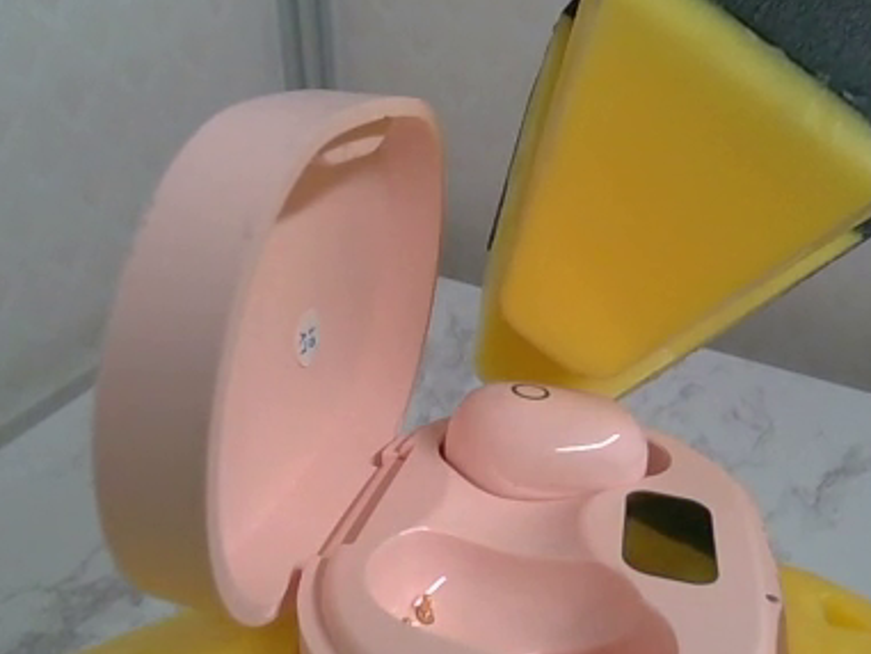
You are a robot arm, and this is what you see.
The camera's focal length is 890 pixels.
Measured along its longest side, the peach earbud is about 2 cm.
The vector from the pink charging case at column 542, row 648 to the peach earbud at column 531, row 442 has a length of 2 cm.
